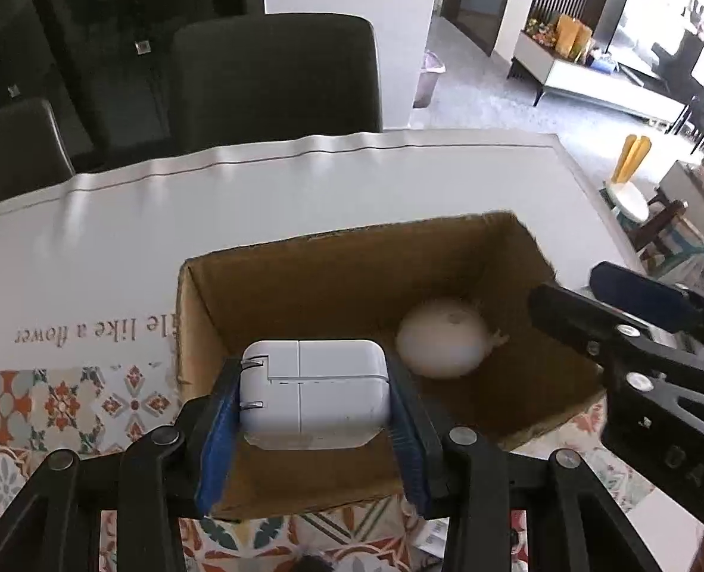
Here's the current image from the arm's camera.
Looking at this photo, is point (65, 446) farther from the camera than point (249, 158)?
Nope
Taking depth into account, what's the distance between point (610, 189) and point (294, 209), in cm? A rough figure will do.
157
Farther one, point (294, 209) or point (610, 189)?
point (610, 189)
Which is the more distant of point (215, 8) and point (128, 119)?
point (128, 119)
Has point (170, 413) got more than 40 cm of space between it and the camera?
Nope
